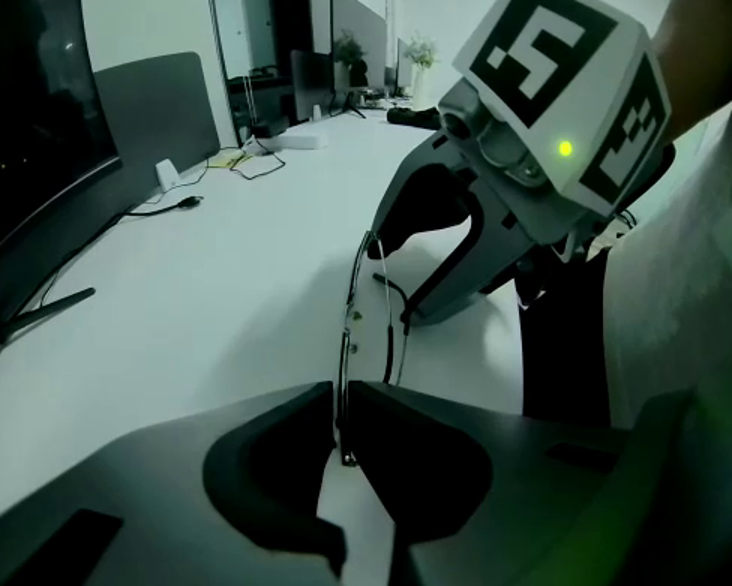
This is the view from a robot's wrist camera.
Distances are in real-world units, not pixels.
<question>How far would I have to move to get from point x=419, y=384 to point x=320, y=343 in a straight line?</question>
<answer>Approximately 8 centimeters.</answer>
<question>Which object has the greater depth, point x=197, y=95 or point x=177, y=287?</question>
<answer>Point x=197, y=95.</answer>
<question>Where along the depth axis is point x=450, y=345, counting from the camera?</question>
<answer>Approximately 18 centimeters.</answer>
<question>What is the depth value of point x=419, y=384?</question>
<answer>Approximately 16 centimeters.</answer>
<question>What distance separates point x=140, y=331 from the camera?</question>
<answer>Approximately 16 centimeters.</answer>
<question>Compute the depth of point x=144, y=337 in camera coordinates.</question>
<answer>Approximately 15 centimeters.</answer>
